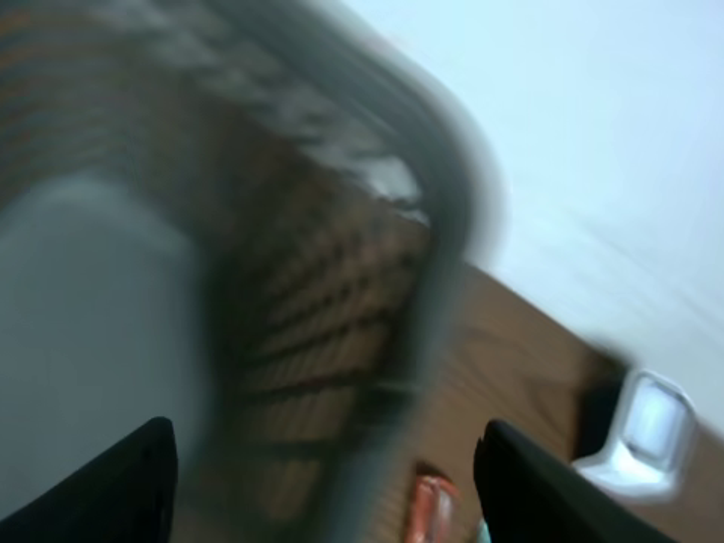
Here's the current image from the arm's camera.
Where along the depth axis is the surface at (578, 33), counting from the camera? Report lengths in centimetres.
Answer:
37.4
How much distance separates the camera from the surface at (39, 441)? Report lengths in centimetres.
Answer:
31.8
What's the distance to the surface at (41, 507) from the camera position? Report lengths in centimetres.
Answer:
5.8
